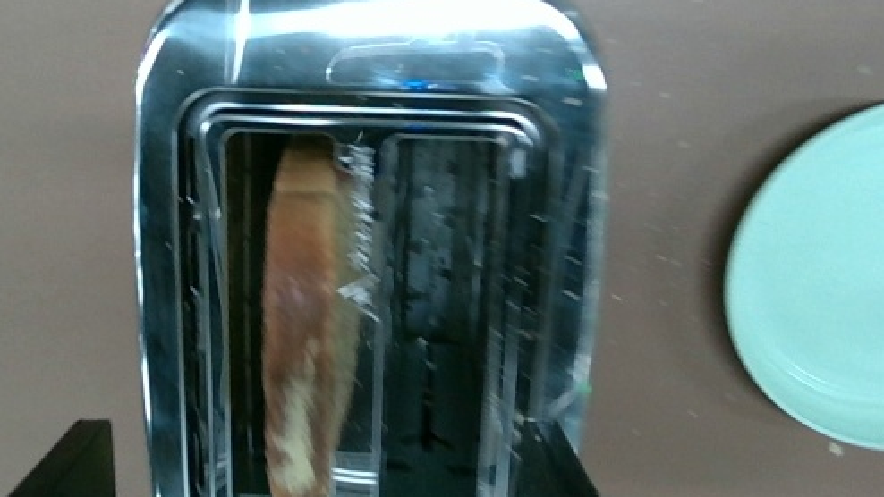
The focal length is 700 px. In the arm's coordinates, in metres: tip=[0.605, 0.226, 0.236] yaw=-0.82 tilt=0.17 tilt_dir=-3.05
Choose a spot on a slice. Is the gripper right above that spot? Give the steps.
Slice: pixel (305, 326)
Spot straight below the gripper: (333, 387)
Gap right in the picture: about -0.006 m
Gap up in the picture: about 0.018 m
Picture right, in the arm's axes = (cos(yaw), sin(yaw)) = (cos(-0.82), sin(-0.82)) = (0.682, -0.731)
Picture up, in the arm's axes = (-sin(yaw), cos(yaw)) = (0.731, 0.682)
Move = gap right * picture right + gap up * picture up = -0.006 * (0.682, -0.731) + 0.018 * (0.731, 0.682) = (0.009, 0.017) m
Goal = tip + move = (0.605, 0.226) + (0.009, 0.017) = (0.614, 0.243) m
Length of the move = sqrt(0.009^2 + 0.017^2) = 0.019 m
Lined up (within 0.02 m)? 0.019 < 0.02, so yes
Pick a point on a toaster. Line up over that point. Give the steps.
Toaster: pixel (376, 15)
Spot straight below the gripper: (333, 387)
Gap right in the picture: about 0.009 m
Gap up in the picture: about 0.097 m
Picture right, in the arm's axes = (cos(yaw), sin(yaw)) = (cos(-0.82), sin(-0.82)) = (0.682, -0.731)
Picture up, in the arm's axes = (-sin(yaw), cos(yaw)) = (0.731, 0.682)
Move = gap right * picture right + gap up * picture up = 0.009 * (0.682, -0.731) + 0.097 * (0.731, 0.682) = (0.077, 0.060) m
Goal = tip + move = (0.605, 0.226) + (0.077, 0.060) = (0.682, 0.286) m
Length of the move = sqrt(0.077^2 + 0.060^2) = 0.098 m
Lined up before the move (within 0.02 m)? 0.098 >= 0.02, so no
